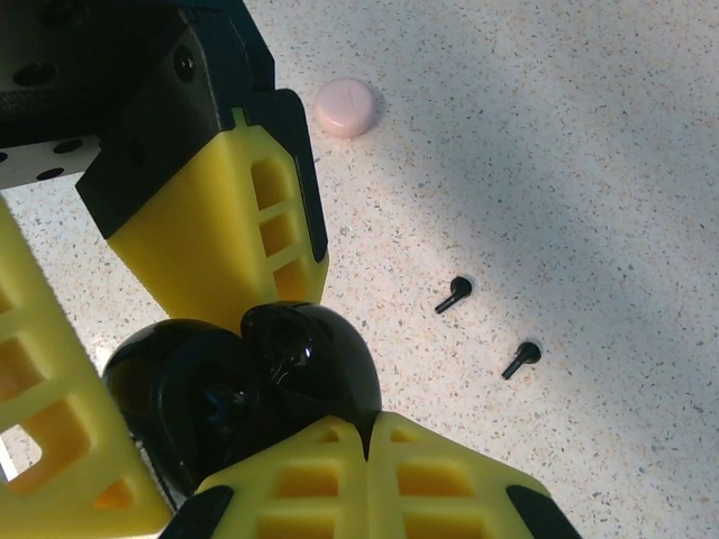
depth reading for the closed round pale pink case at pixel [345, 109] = 34 centimeters.
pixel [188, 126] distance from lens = 9 centimeters.
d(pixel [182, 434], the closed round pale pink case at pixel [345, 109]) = 31 centimeters.
